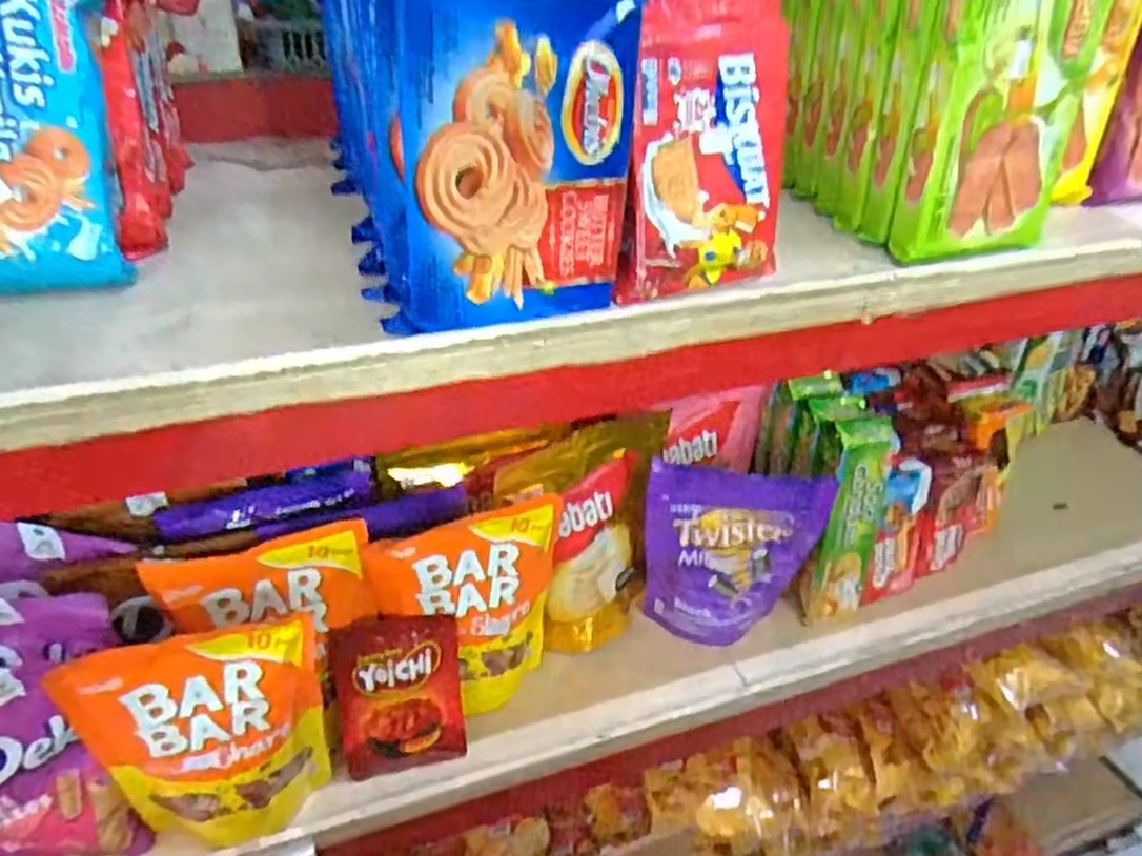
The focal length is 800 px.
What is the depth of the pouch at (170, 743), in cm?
55.8
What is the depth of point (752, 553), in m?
0.718
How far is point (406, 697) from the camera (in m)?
0.637
